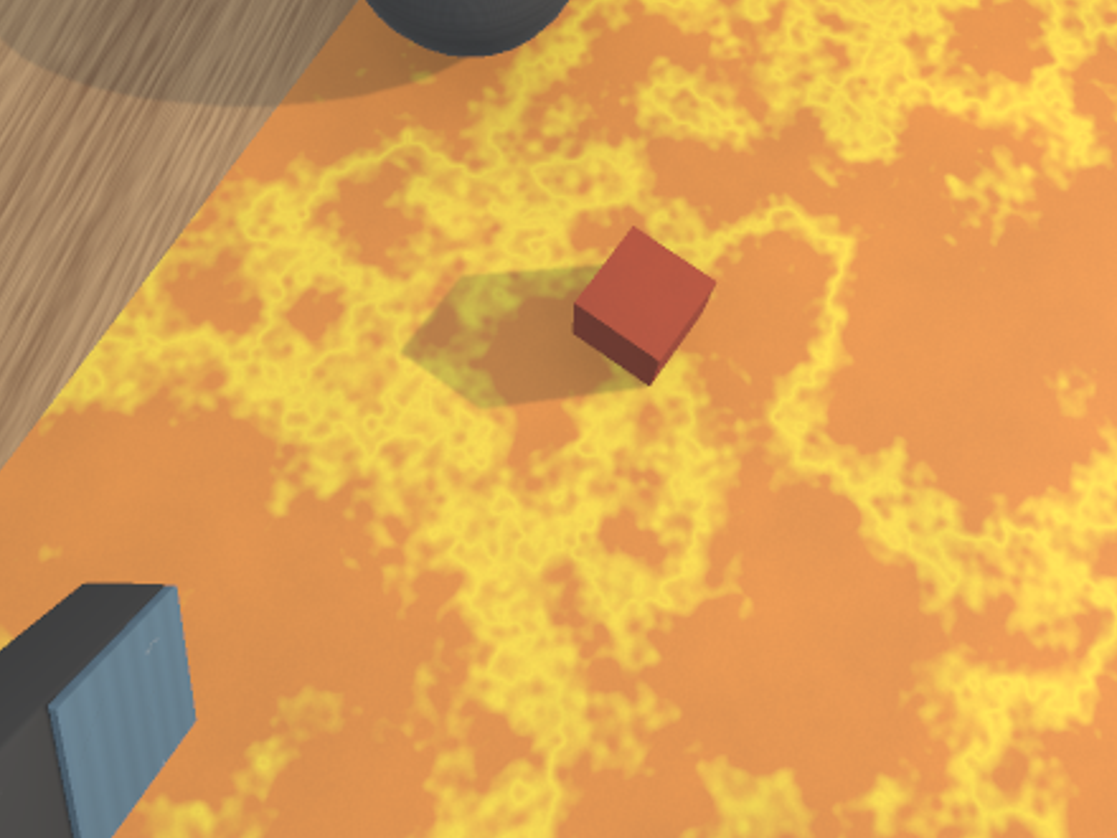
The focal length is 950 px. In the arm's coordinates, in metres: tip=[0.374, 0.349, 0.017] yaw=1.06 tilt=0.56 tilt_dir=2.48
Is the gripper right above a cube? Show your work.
Cube: at (641, 305)
Spot straight below the gripper: (601, 639)
Gap right in the image ≈ 0.006 m
Gap up in the image ≈ 0.069 m
Image right, in the arm's axes = (cos(yaw), sin(yaw)) = (cos(1.06), sin(1.06)) = (0.489, 0.872)
Image up, in the arm's axes = (-sin(yaw), cos(yaw)) = (-0.872, 0.489)
Move = gap right × image right + gap up × image up = 0.006 × (0.489, 0.872) + 0.069 × (-0.872, 0.489) = (-0.057, 0.039) m
New position = tip + move = (0.374, 0.349) + (-0.057, 0.039) = (0.317, 0.388) m
Distance to move = √((-0.057)² + 0.039²) = 0.069 m
Lined up (within 0.02 m)? 0.069 ≥ 0.02, so no
